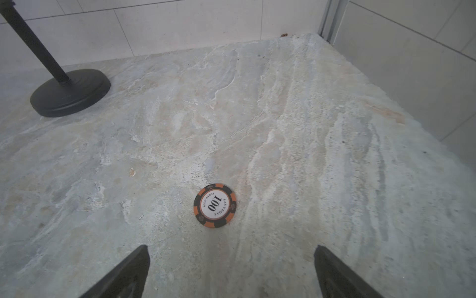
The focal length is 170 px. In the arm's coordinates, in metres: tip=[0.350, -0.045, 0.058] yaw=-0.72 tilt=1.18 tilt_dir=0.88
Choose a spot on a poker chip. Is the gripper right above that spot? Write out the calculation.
Poker chip: at (215, 205)
Going straight down, the gripper lands at: (235, 268)
Error right in the picture ≈ -0.019 m
Error up in the picture ≈ 0.047 m
Picture right, in the arm's axes = (cos(yaw), sin(yaw)) = (cos(-0.72), sin(-0.72)) = (0.752, -0.659)
Picture up, in the arm's axes = (-sin(yaw), cos(yaw)) = (0.659, 0.752)
Move = error right × picture right + error up × picture up = -0.019 × (0.752, -0.659) + 0.047 × (0.659, 0.752) = (0.017, 0.048) m
Goal = tip + move = (0.350, -0.045) + (0.017, 0.048) = (0.367, 0.003) m
Length of the move = √(0.017² + 0.048²) = 0.051 m
Lined up (within 0.02 m)? 0.051 ≥ 0.02, so no
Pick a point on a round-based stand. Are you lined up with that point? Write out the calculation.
Round-based stand: at (69, 92)
Going straight down, the gripper lands at: (235, 268)
Error right in the picture ≈ -0.272 m
Error up in the picture ≈ 0.233 m
Picture right, in the arm's axes = (cos(yaw), sin(yaw)) = (cos(-0.72), sin(-0.72)) = (0.752, -0.659)
Picture up, in the arm's axes = (-sin(yaw), cos(yaw)) = (0.659, 0.752)
Move = error right × picture right + error up × picture up = -0.272 × (0.752, -0.659) + 0.233 × (0.659, 0.752) = (-0.051, 0.354) m
Goal = tip + move = (0.350, -0.045) + (-0.051, 0.354) = (0.299, 0.309) m
Length of the move = √((-0.051)² + 0.354²) = 0.358 m
Lined up (within 0.02 m)? 0.358 ≥ 0.02, so no
